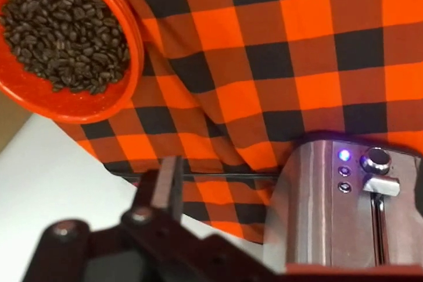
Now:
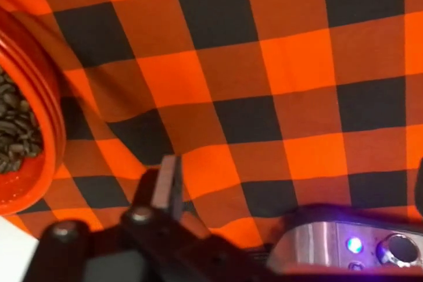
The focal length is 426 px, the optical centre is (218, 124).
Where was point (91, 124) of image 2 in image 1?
[154, 63]
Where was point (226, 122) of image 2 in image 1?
[253, 63]
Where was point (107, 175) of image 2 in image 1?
[161, 106]
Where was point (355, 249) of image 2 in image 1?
[344, 158]
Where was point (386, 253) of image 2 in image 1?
[367, 160]
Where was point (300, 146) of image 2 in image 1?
[307, 82]
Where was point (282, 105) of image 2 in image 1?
[294, 49]
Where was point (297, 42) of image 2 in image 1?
[306, 1]
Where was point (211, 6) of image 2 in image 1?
out of view
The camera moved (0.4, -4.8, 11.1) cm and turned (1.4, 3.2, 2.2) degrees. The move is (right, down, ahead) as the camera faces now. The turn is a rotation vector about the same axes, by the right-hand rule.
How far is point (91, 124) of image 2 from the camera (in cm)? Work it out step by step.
In image 1: (154, 63)
Lens distortion: small
With the camera's turn undone = (154, 63) rotated by (-1.4, -3.2, -2.2) degrees = (128, 76)
Disparity in y = 76 - 124 = -48 px
Pixels from centre = 76 - 124 = -48 px
Depth = (focal length * move down - pixels from centre * move ahead) / disparity = (426 * (-4.8) - (-48) * 11.1) / (-48) = (-2044.8 - (-532.8)) / (-48) = -1512 / (-48) = 31.5 cm
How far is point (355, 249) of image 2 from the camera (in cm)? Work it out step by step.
In image 1: (344, 158)
Lens distortion: small
With the camera's turn undone = (344, 158) rotated by (-1.4, -3.2, -2.2) degrees = (320, 164)
Disparity in y = 164 - 249 = -85 px
Pixels from centre = 164 - 124 = 40 px
Depth = (focal length * move down - pixels from centre * move ahead) / disparity = (426 * (-4.8) - 40 * 11.1) / (-85) = (-2044.8 - 444) / (-85) = -2488.8 / (-85) = 29.3 cm
